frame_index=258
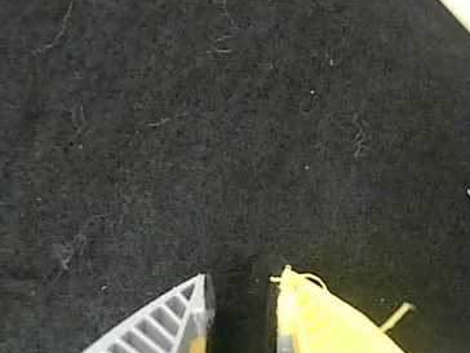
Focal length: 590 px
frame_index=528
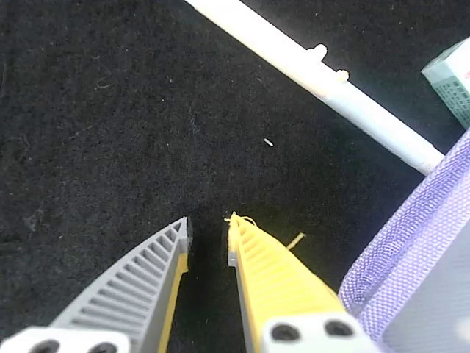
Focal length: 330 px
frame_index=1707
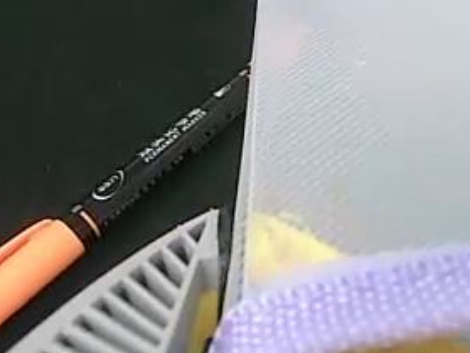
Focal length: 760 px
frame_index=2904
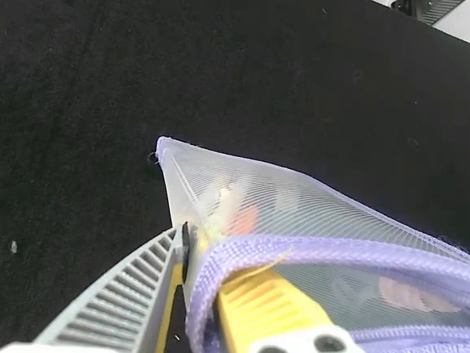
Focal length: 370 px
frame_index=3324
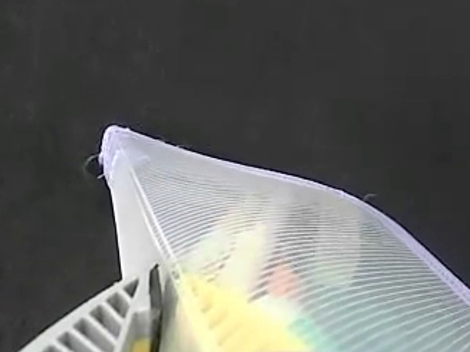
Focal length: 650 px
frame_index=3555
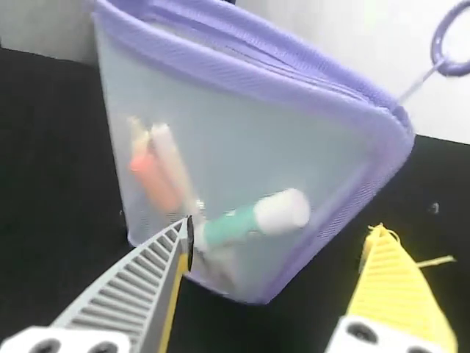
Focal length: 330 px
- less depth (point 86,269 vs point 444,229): point 86,269
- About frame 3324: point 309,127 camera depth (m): 0.31
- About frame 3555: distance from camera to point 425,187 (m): 0.52
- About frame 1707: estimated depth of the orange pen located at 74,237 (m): 0.22
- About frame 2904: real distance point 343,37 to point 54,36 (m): 0.27
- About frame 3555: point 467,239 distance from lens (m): 0.46
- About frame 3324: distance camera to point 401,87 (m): 0.33
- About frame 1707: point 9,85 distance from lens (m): 0.26
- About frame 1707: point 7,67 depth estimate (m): 0.26
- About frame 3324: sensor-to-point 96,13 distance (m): 0.31
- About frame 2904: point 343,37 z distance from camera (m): 0.37
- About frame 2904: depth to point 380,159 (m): 0.35
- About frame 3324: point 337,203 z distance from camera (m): 0.30
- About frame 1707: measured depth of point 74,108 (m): 0.25
